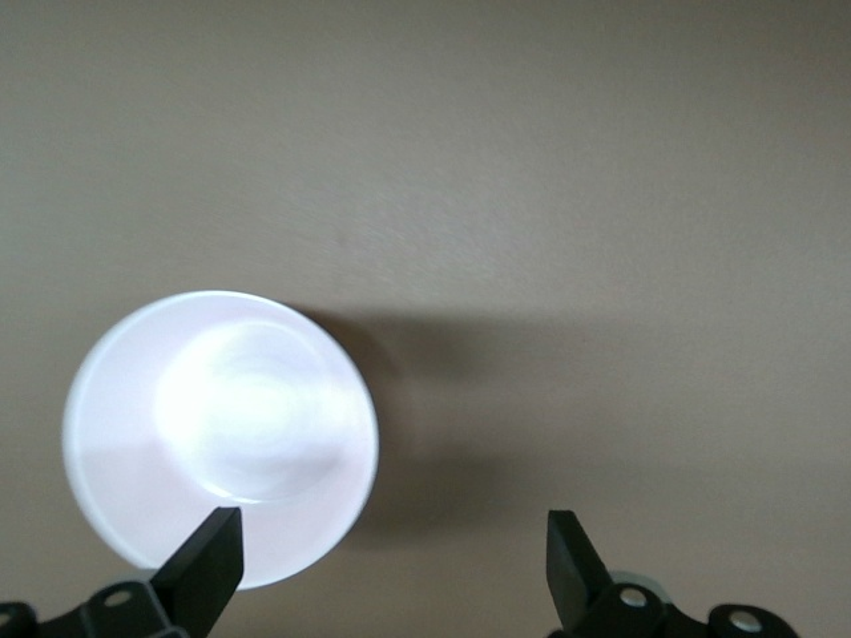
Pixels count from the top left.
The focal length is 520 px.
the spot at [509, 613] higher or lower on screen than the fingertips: Lower.
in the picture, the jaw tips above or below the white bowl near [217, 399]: Below.
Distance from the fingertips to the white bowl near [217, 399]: 4.8 inches.
